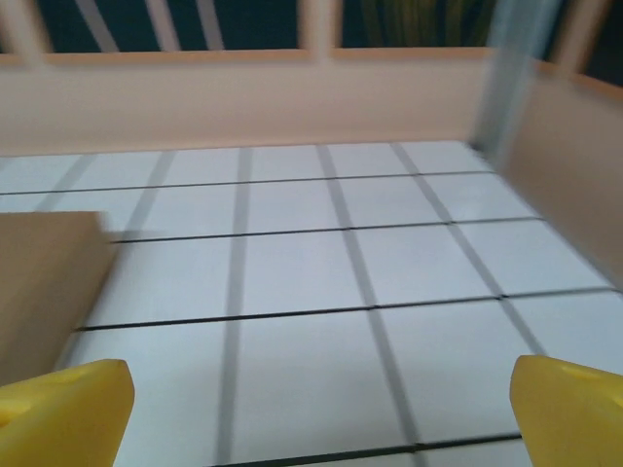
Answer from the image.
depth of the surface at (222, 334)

10.2 in.

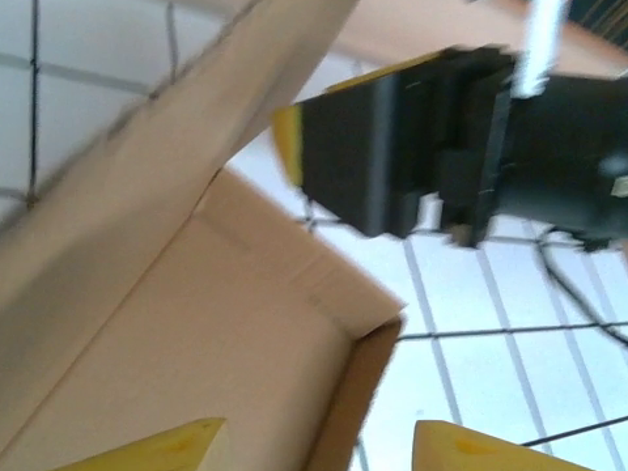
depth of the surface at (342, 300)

14.7 in.

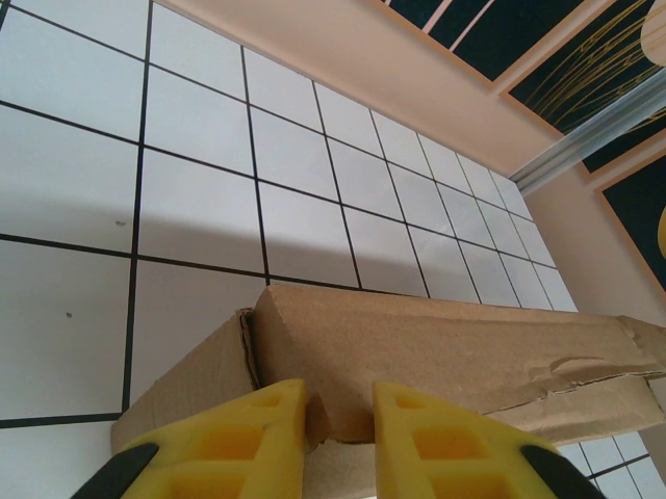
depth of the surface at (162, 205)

11.9 in.

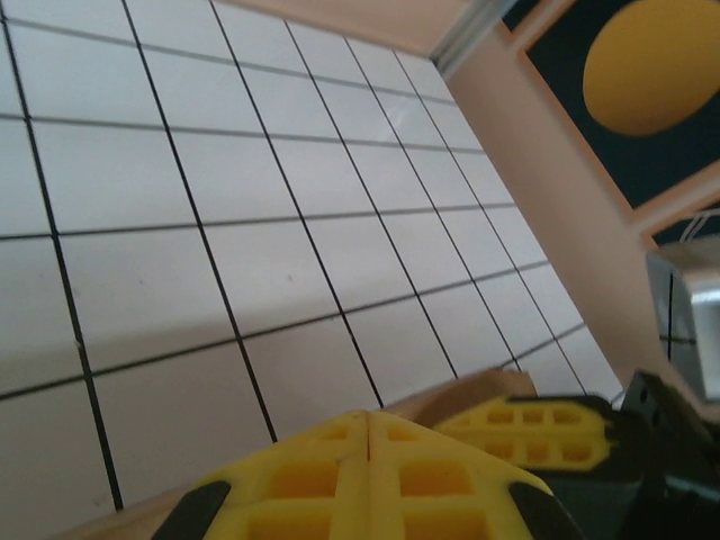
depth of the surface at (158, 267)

12.8 in.

